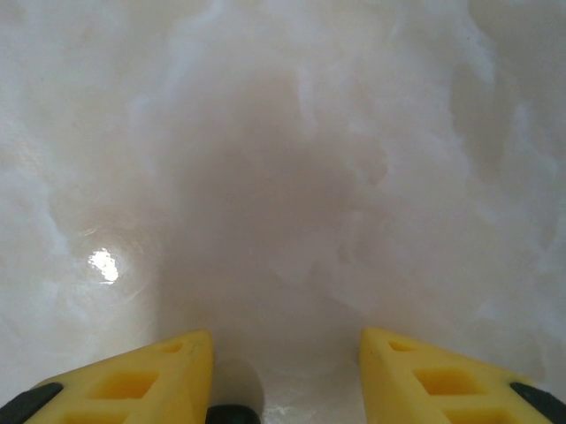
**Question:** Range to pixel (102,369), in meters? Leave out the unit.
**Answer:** 0.069

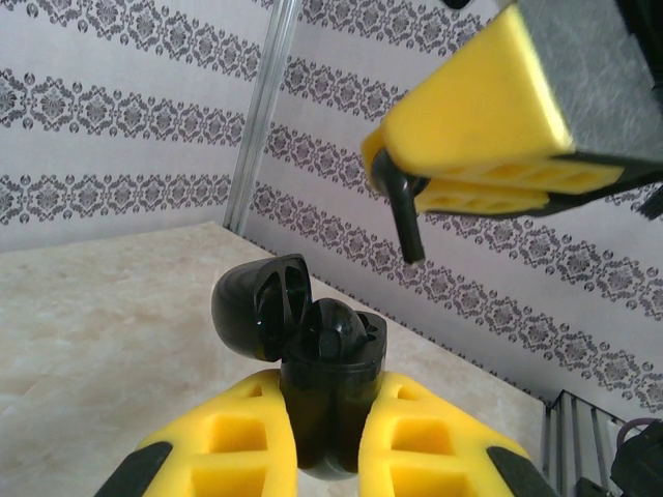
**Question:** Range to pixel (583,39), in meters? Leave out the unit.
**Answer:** 0.092

